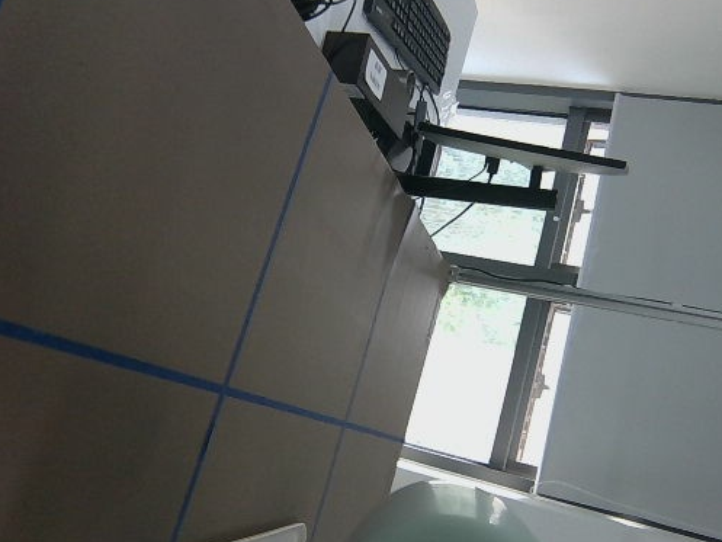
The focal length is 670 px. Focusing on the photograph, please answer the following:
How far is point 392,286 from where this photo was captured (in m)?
1.185

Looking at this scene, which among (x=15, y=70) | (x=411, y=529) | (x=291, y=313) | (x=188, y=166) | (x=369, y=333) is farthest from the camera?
(x=369, y=333)

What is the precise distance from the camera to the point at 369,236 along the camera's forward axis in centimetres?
114.6

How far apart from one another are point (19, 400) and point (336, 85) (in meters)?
0.565

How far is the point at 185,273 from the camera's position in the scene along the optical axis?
2.188 ft

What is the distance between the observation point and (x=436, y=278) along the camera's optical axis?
1.361 metres

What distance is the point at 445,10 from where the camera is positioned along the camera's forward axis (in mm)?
1428

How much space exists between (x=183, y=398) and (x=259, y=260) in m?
0.187

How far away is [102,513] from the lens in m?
0.619

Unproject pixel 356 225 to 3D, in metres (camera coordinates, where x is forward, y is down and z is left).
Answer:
(1.080, -0.072, 0.007)

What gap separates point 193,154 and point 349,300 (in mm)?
522

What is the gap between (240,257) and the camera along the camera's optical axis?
2.516 ft

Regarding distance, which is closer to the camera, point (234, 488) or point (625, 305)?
point (234, 488)

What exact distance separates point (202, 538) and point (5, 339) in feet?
1.384

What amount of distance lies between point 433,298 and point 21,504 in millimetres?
943

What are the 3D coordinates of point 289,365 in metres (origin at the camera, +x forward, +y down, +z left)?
(0.944, 0.132, 0.099)

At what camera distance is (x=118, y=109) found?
1.742 ft

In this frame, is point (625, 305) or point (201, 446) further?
point (625, 305)

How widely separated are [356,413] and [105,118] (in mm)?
733

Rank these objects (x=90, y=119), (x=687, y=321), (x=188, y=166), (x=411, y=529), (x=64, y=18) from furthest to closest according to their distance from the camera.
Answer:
(x=687, y=321) > (x=188, y=166) > (x=90, y=119) > (x=64, y=18) > (x=411, y=529)

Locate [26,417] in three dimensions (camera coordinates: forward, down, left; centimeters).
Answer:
(50.9, 10.9, 24.7)

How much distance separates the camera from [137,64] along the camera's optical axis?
1.769 ft

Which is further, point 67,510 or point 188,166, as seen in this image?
point 188,166
